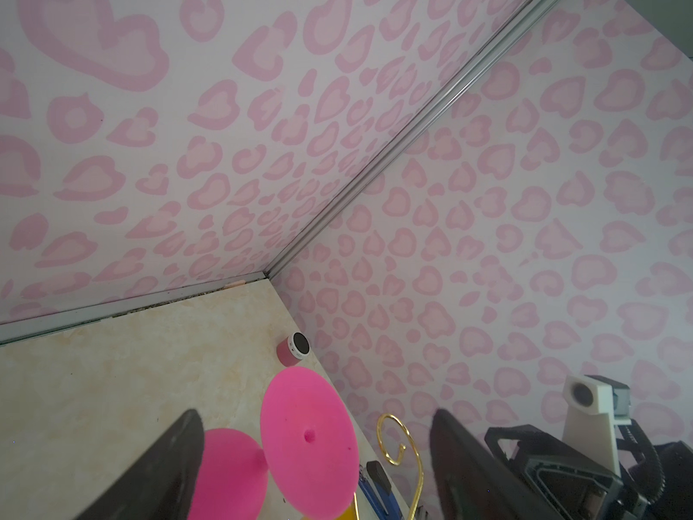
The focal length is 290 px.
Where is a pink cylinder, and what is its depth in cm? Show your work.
Position in the image: (294, 347)
Edges: (279, 359), (307, 339)
Apparent size = sqrt((307 - 279)^2 + (359 - 339)^2) = 34 px
Physical size: about 7.9 cm
Distance = focal length * physical size / apparent size = 290 * 7.9 / 34 = 67.4 cm
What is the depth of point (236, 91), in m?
0.339
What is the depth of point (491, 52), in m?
0.610
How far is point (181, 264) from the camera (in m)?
0.563
